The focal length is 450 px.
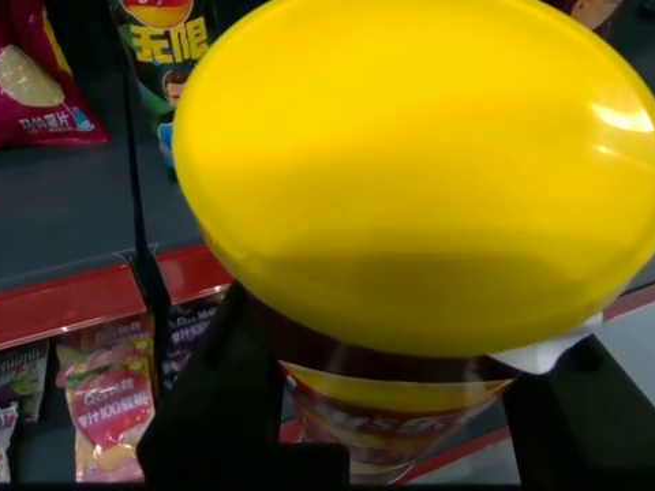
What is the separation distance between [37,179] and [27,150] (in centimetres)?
4.8

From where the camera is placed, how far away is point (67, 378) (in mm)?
674

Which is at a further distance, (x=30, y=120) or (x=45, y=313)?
(x=30, y=120)

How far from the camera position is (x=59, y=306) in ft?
1.07

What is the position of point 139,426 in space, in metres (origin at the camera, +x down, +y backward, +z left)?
(0.255, -0.634, 0.261)

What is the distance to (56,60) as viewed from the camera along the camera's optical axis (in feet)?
1.38

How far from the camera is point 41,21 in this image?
0.42 metres

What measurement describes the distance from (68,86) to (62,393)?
0.49m

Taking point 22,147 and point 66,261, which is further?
point 22,147

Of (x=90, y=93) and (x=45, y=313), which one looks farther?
(x=90, y=93)

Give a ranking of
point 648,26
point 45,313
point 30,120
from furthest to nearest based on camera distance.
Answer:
point 648,26 → point 30,120 → point 45,313

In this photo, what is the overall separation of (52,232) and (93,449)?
41.2 centimetres

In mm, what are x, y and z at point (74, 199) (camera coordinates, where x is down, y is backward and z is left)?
(-37, -376, 206)

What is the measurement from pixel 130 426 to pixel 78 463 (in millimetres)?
79

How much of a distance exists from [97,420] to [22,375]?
171 millimetres

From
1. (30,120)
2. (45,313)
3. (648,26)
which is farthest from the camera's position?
(648,26)

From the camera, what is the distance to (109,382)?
25.88 inches

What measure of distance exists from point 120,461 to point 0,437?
17.4 centimetres

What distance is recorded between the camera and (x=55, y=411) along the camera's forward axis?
0.68 metres

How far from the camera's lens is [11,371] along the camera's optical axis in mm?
709

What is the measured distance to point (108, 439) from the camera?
2.046ft

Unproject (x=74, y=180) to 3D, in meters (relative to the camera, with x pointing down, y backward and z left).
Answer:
(-0.055, -0.394, 0.215)

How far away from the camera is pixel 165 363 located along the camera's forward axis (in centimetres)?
70.5
